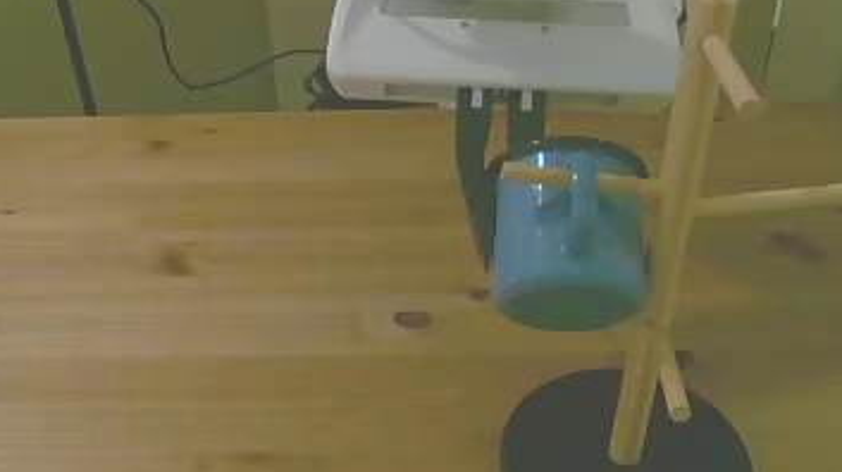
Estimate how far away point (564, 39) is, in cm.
52.2
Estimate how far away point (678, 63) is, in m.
0.52
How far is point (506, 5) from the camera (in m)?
0.53
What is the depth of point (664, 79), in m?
0.51
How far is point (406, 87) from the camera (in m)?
0.55
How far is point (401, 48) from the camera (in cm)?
52.5
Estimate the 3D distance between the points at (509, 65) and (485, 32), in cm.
2.4
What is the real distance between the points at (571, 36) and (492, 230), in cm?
11.9
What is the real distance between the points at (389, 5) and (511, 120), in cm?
9.6
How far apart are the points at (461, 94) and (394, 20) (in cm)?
5.7
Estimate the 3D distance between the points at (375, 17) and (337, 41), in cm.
2.6
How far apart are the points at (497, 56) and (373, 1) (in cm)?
7.8
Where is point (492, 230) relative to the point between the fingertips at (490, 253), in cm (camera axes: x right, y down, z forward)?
0.0, -1.3, -0.7
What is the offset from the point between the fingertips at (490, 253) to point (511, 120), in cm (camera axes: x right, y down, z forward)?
1.3, -7.3, 1.1
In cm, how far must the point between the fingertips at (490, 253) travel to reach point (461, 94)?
9.0
